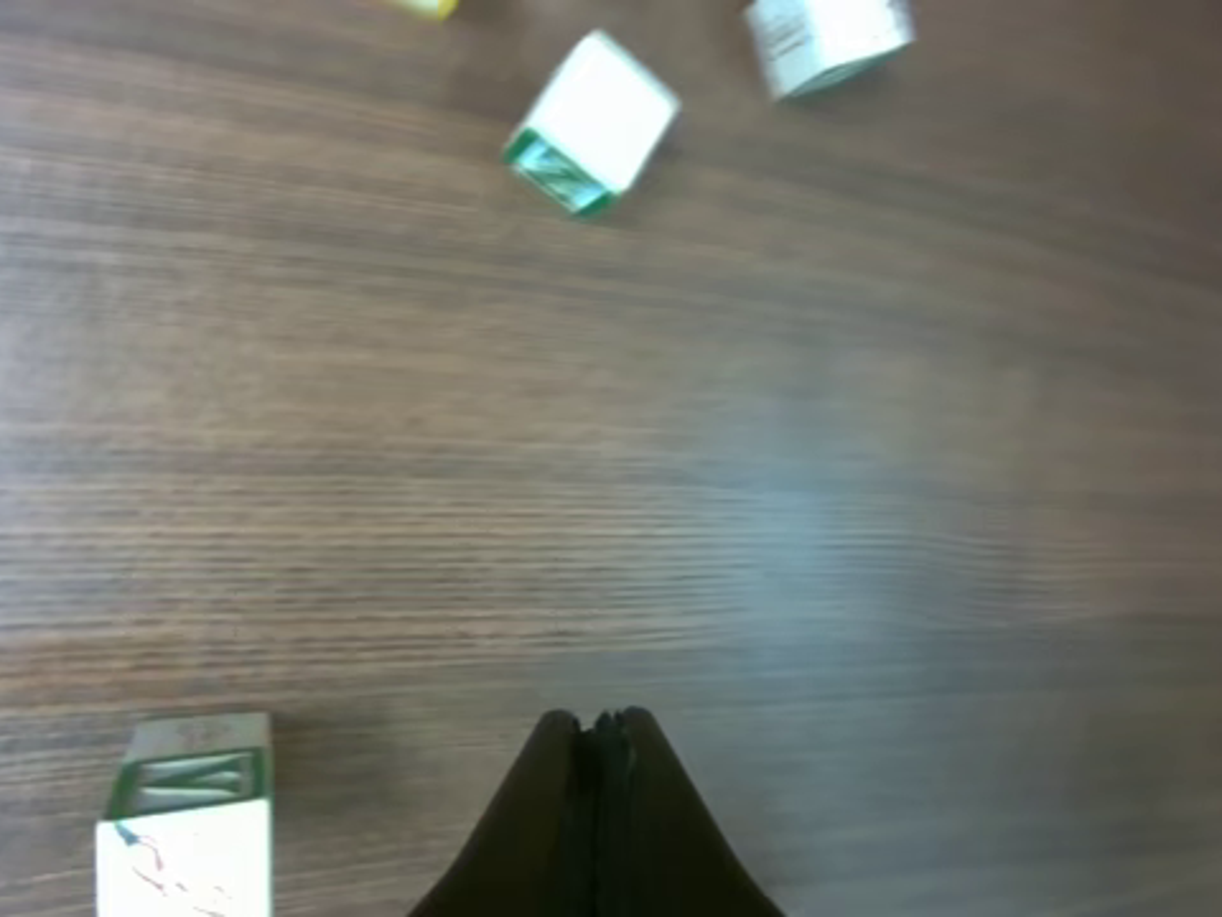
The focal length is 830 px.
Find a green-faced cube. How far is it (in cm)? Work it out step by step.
Position in the image: (604, 113)
Endpoints: (547, 191), (641, 64)
Size in the image = √((641 - 547)² + (191 - 64)²) = 158 px
Physical size ≈ 4.1 cm
Depth = focal length × physical size / size in the image = 830 × 4.1 / 158 = 21.5 cm
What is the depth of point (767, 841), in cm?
27.7
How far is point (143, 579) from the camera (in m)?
0.204
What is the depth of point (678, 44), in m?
0.252
